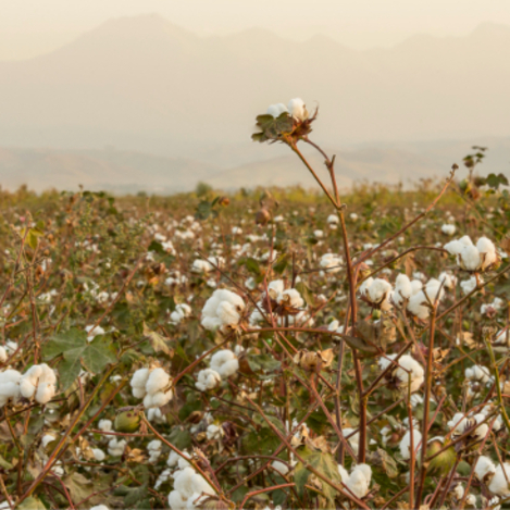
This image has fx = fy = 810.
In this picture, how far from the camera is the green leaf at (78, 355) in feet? ~4.1 feet.
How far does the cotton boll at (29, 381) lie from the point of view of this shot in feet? ~4.0 feet.
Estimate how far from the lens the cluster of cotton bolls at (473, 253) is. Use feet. ~3.7 feet.
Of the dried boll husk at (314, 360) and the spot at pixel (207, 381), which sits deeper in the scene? The spot at pixel (207, 381).
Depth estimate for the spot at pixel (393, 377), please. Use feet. ~4.2 feet.
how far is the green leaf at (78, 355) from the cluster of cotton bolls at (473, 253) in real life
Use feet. ~2.0 feet.
